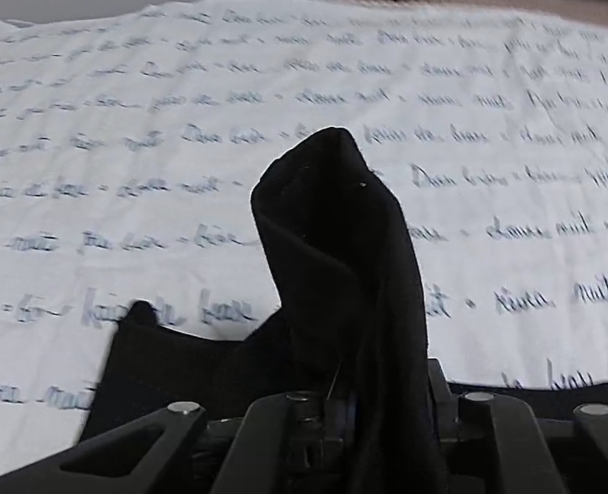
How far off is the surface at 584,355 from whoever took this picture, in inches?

Maybe 12.0 in.

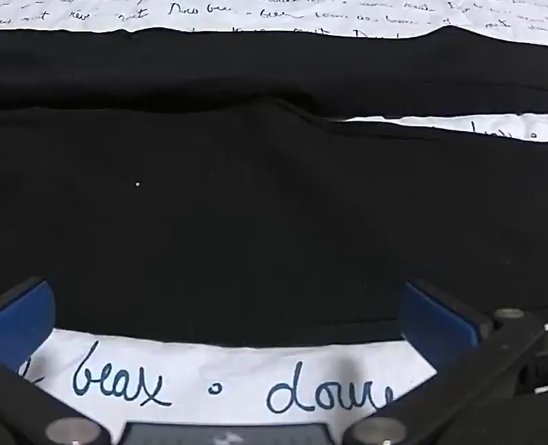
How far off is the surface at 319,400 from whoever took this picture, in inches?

Maybe 7.0 in.

